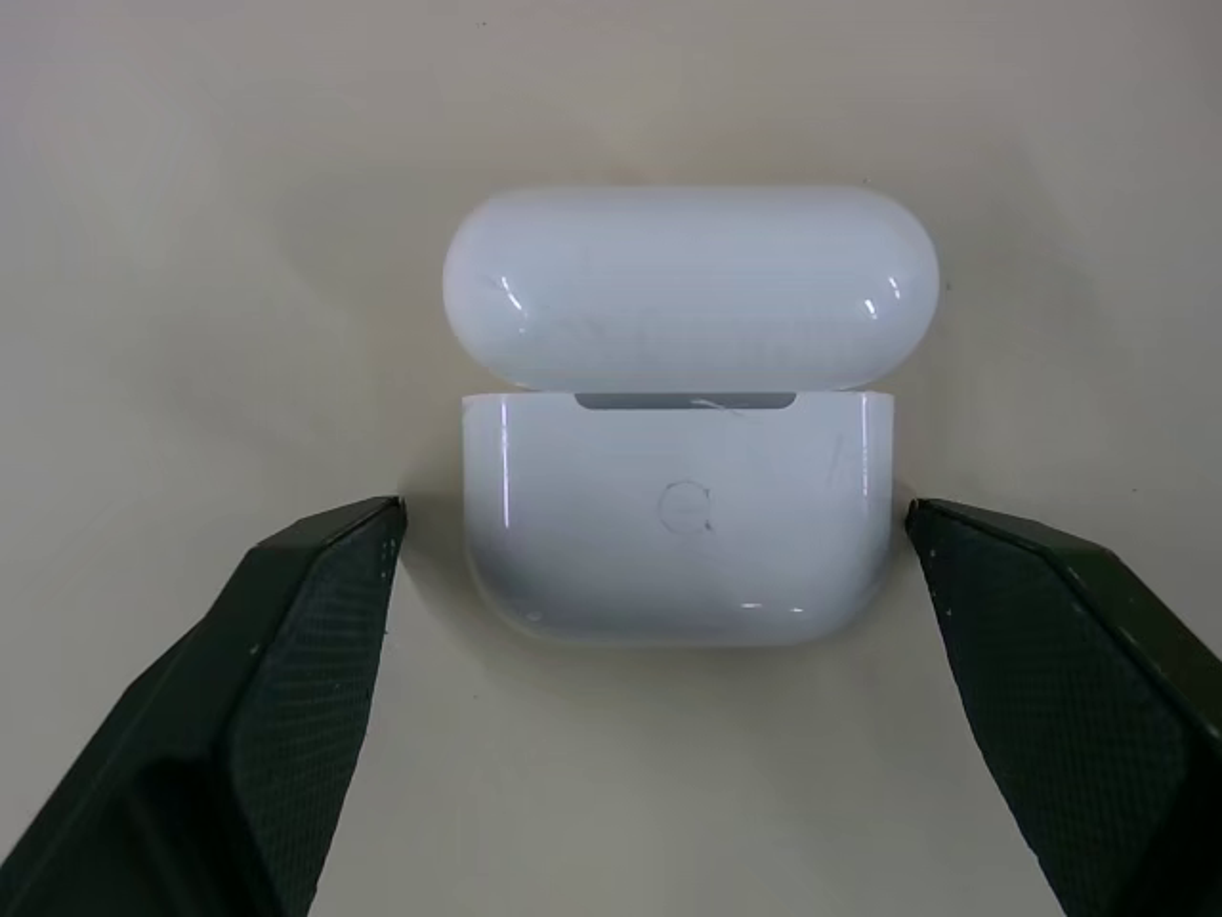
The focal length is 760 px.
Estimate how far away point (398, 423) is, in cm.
10.0
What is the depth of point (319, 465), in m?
0.101
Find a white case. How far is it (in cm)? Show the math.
Location: (680, 526)
Edge pixels: (464, 418), (889, 415)
Span in pixels = sqrt((889 - 464)^2 + (418 - 415)^2) = 425 px
Real span ≈ 5.1 cm
Depth = focal length * real span / span in pixels = 760 * 5.1 / 425 = 9.1 cm
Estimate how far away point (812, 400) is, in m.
0.087
